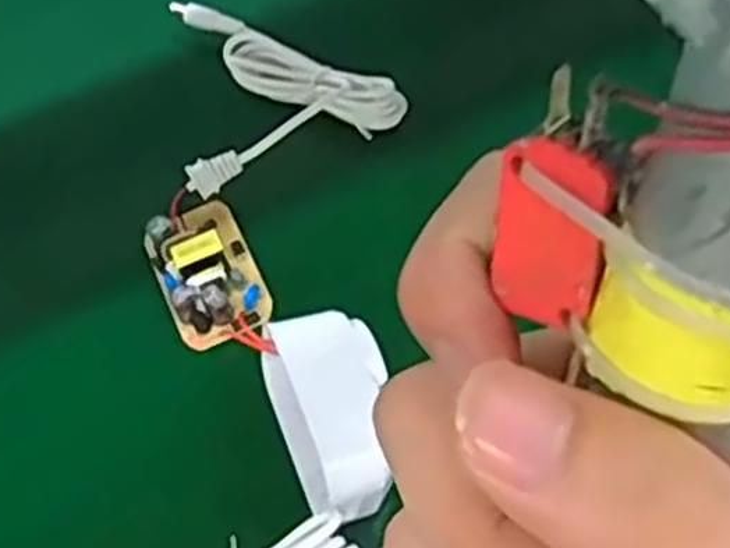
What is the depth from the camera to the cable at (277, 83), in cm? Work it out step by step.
Edge pixels: (170, 4), (406, 112)
Real size across the view ~ 11.7 cm
Apparent size = sqrt((406 - 170)**2 + (112 - 4)**2) = 260 px
Focal length ~ 1010 px
Distance = focal length * real size / apparent size = 1010 * 11.7 / 260 = 45.5 cm
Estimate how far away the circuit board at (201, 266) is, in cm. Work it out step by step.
Edge pixels: (158, 215), (216, 347)
Real size across the view ~ 5.7 cm
Apparent size = sqrt((216 - 158)**2 + (347 - 215)**2) = 144 px
Distance = focal length * real size / apparent size = 1010 * 5.7 / 144 = 40.0 cm
